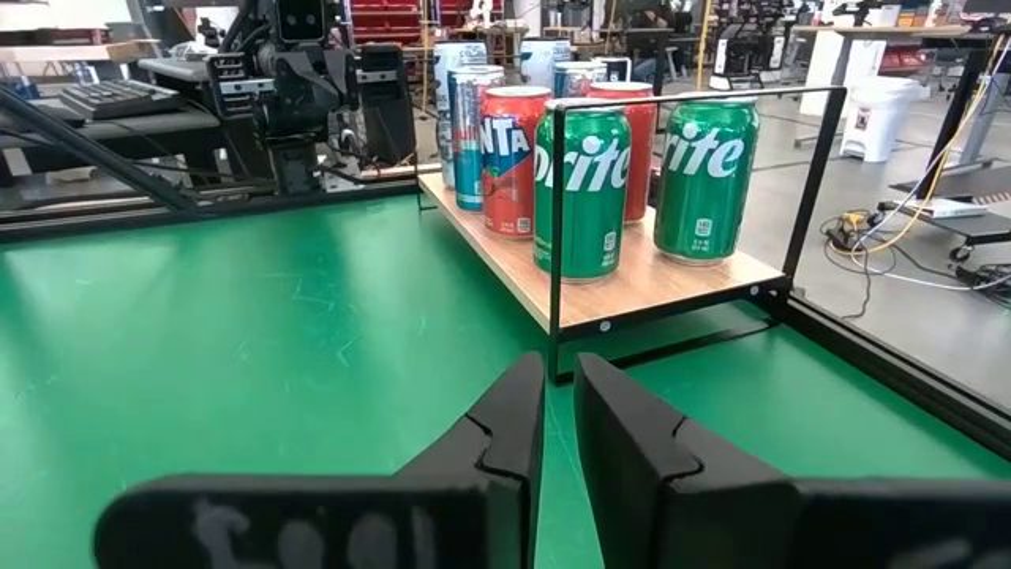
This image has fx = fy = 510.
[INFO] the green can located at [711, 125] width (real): 0.063 meters.
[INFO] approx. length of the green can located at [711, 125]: 0.120 meters.
